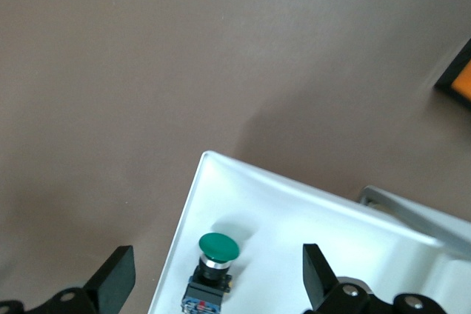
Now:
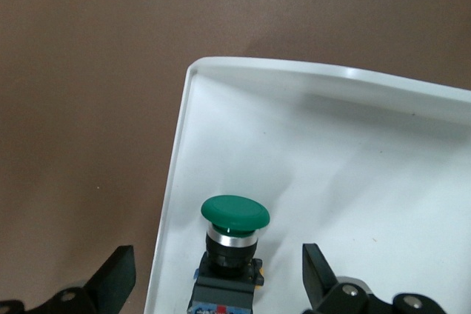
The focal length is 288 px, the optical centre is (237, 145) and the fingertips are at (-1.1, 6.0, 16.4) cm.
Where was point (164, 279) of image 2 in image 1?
[169, 278]
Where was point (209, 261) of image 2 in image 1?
[199, 273]
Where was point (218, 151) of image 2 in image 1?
[215, 204]
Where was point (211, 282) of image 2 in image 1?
[198, 286]
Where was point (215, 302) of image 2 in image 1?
[199, 298]
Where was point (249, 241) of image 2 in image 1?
[225, 265]
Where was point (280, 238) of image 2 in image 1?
[245, 264]
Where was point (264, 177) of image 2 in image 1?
[241, 225]
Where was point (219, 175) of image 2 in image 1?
[213, 219]
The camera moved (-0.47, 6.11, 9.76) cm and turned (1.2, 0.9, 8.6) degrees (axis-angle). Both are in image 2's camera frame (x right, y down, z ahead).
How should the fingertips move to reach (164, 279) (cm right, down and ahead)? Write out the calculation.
Match in image 1: (169, 278)
Lens distortion: small
Corrected for the turn = (169, 278) rotated by (-1.2, -0.9, -8.6) degrees = (185, 295)
Shift in x = 185 − 164 = 21 px
Pixels from centre = 185 − 237 = -52 px
Depth = (focal length × move right − pixels from centre × move ahead) / shift = (288 × (-0.47) − (-52) × 9.76) / 21 = (-135.36 − (-507.52)) / 21 = 372.16 / 21 = 17.7 cm
Right of the camera = (x − centre x) × depth / focal length = (164 − 237) × 17.7 / 288 = -4.5 cm
Down from the camera = (y − centre y) × depth / focal length = (279 − 145) × 17.7 / 288 = 8.2 cm
From the fingertips = (right, down, depth) − fingertips = (-4.5, 8.2, 17.7) − (-1.1, 6.0, 16.4) = (-3.4, 2.2, 1.3) cm
Would closing now pinch that exact spot? no
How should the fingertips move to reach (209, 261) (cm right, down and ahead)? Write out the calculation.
Match in image 1: (199, 273)
Lens distortion: small
Corrected for the turn = (199, 273) rotated by (-1.2, -0.9, -8.6) degrees = (214, 285)
Shift in y = 285 − 261 = 24 px
Pixels from centre = 285 − 145 = 140 px
Depth = (focal length × move down − pixels from centre × move ahead) / shift = (288 × 6.11 − 140 × 9.76) / 24 = (1759.68 − 1366.4) / 24 = 393.28 / 24 = 16.4 cm
Right of the camera = (x − centre x) × depth / focal length = (209 − 237) × 16.4 / 288 = -1.6 cm
Down from the camera = (y − centre y) × depth / focal length = (261 − 145) × 16.4 / 288 = 6.6 cm
From the fingertips = (right, down, depth) − fingertips = (-1.6, 6.6, 16.4) − (-1.1, 6.0, 16.4) = (-0.5, 0.6, 0.0) cm
Would closing now pinch that exact spot? yes
